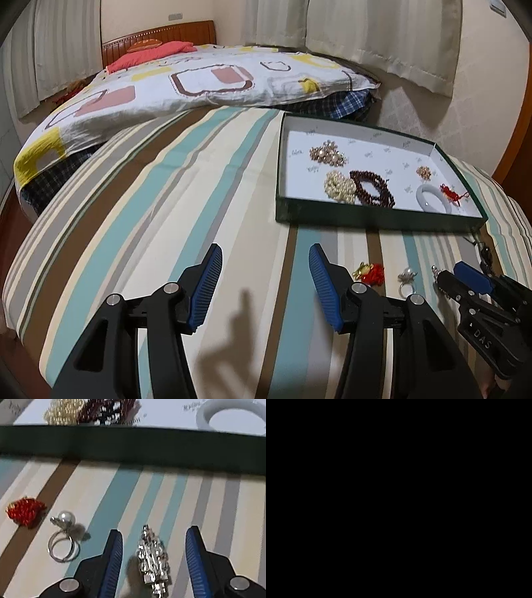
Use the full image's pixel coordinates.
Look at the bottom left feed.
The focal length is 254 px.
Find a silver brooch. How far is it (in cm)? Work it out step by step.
Location: (154, 570)
Edge pixels: (138, 566), (168, 561)
Size in pixels = √((168 − 138)² + (566 − 561)²) = 30 px
Physical size ≈ 1.6 cm
Distance = focal length × physical size ÷ size in pixels = 254 × 1.6 ÷ 30 = 13.5 cm
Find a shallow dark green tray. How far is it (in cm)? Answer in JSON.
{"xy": [160, 445], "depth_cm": 16.3}
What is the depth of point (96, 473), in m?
0.182
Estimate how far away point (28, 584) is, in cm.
12.8
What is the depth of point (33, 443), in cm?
18.7
